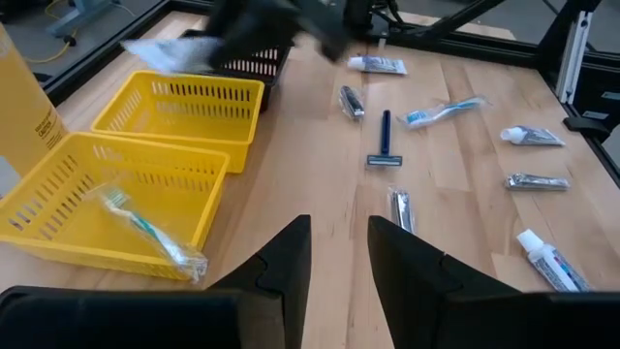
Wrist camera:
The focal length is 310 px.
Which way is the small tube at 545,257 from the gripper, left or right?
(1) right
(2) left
(1)

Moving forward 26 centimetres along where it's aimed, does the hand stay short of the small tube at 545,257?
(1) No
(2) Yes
(1)

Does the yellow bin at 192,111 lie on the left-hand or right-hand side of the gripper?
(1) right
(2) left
(2)

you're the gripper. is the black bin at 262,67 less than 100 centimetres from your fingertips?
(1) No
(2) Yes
(2)

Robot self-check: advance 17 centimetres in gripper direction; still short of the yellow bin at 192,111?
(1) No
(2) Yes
(2)

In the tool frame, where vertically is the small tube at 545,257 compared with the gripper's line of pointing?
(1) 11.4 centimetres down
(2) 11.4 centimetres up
(1)

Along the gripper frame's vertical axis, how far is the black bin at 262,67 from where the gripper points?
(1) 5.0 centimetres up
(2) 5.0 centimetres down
(1)

